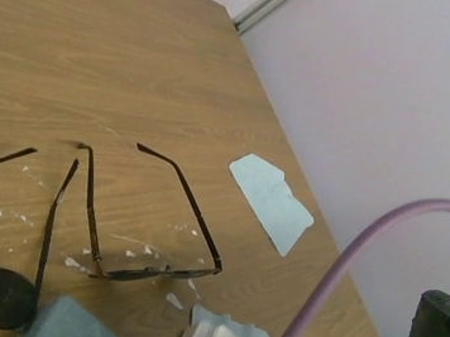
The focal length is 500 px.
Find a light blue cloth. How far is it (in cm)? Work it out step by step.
Position in the image: (285, 217)
Endpoints: (245, 156), (298, 238)
Apparent size = √((298 − 245)² + (238 − 156)²) = 98 px
Actual size ≈ 13.8 cm
Distance = focal length × actual size ÷ apparent size = 500 × 13.8 ÷ 98 = 70.4 cm
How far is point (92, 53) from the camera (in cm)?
55.8
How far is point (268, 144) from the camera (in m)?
0.786
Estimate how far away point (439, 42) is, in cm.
77.2
